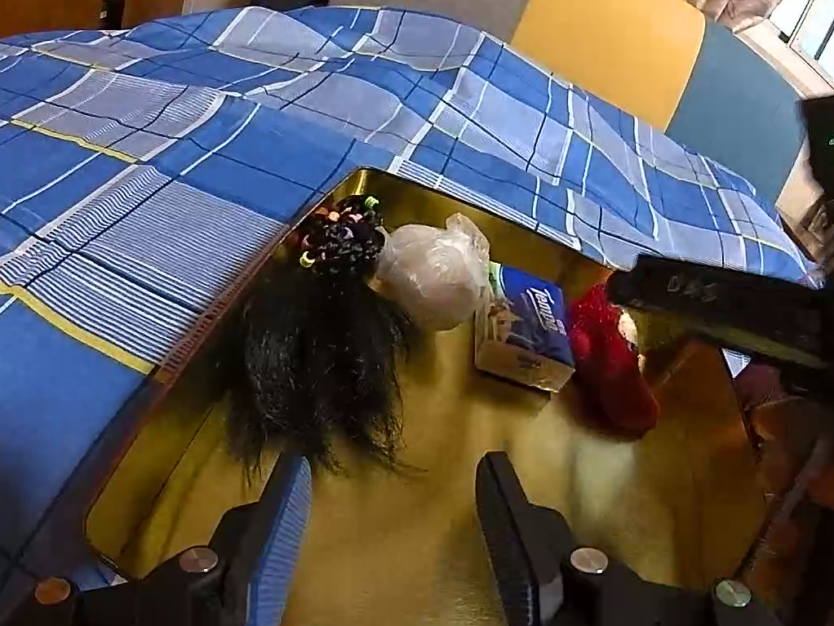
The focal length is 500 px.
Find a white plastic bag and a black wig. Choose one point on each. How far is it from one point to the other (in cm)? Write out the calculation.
White plastic bag: at (435, 274), depth ≈ 25.3 cm
Black wig: at (322, 380), depth ≈ 22.2 cm
Difference in the image plane ≈ 7.3 cm
Depth difference = 25.3 - 22.2 = 3.1 cm
Straight-line distance = √(difference in the image plane² + depth difference²) = √(7.3² + 3.1²) = 7.9 cm
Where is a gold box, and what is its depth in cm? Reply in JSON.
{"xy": [403, 618], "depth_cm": 17.2}
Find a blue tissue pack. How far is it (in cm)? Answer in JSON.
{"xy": [525, 332], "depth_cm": 26.1}
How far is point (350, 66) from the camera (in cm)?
57.1
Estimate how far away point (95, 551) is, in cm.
11.0
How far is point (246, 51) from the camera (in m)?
0.580
